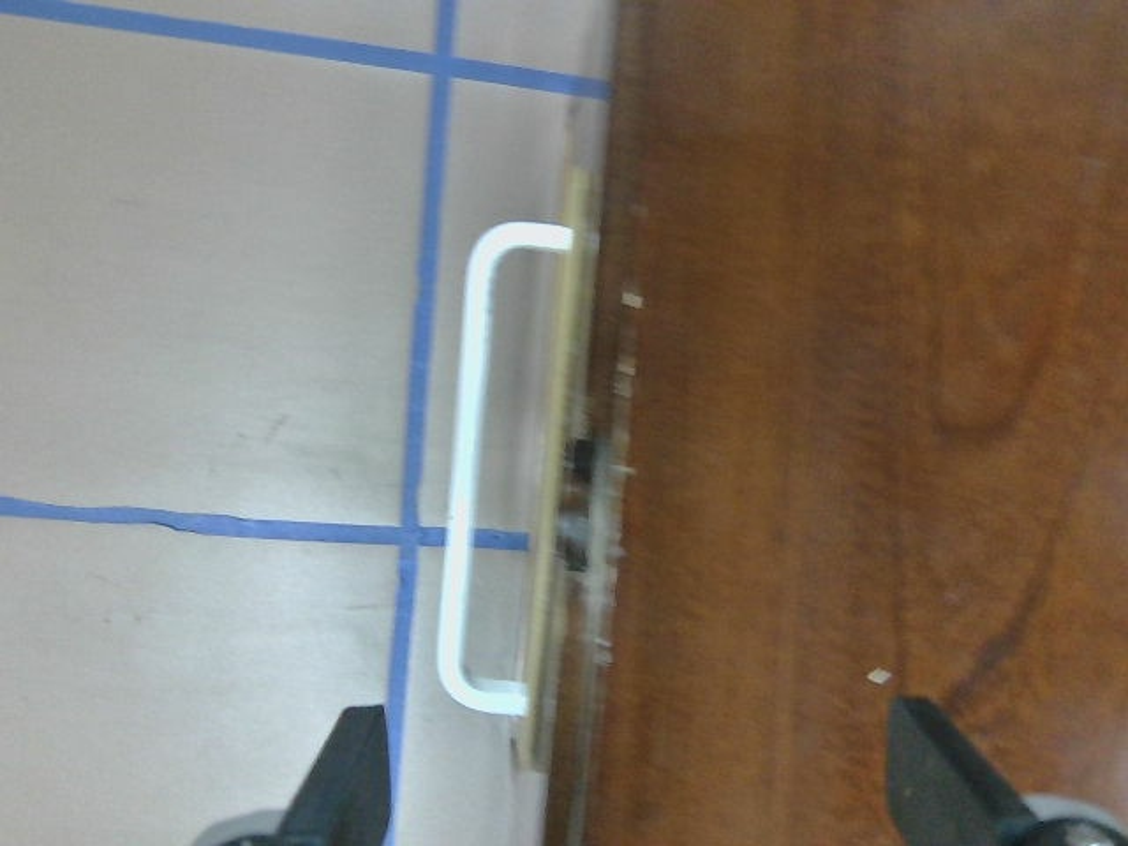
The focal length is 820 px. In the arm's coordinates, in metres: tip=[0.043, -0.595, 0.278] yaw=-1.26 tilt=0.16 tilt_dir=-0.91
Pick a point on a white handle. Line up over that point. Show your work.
White handle: pixel (483, 695)
Spot straight below the gripper: (575, 610)
Offset right in the picture ≈ -0.026 m
Offset up in the picture ≈ -0.054 m
Picture right, in the arm's axes = (cos(yaw), sin(yaw)) = (cos(-1.26), sin(-1.26)) = (0.306, -0.952)
Picture up, in the arm's axes = (-sin(yaw), cos(yaw)) = (0.952, 0.306)
Move = offset right × picture right + offset up × picture up = -0.026 × (0.306, -0.952) + (-0.054) × (0.952, 0.306) = (-0.059, 0.008) m
Target = tip + move = (0.043, -0.595) + (-0.059, 0.008) = (-0.016, -0.587) m
Length of the move = √((-0.059)² + 0.008²) = 0.060 m
Already lined up (within 0.02 m)? 0.060 ≥ 0.02, so no
